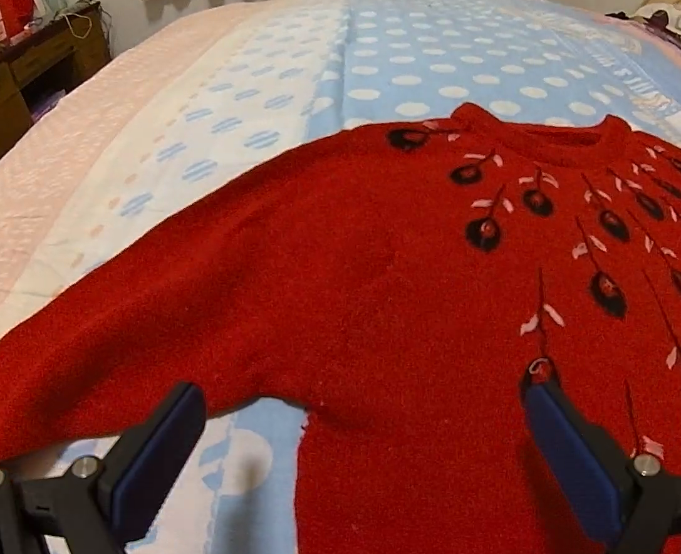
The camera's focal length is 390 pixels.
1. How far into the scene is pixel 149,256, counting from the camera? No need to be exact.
approx. 21 cm
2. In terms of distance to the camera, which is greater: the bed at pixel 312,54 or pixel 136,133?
the bed at pixel 312,54
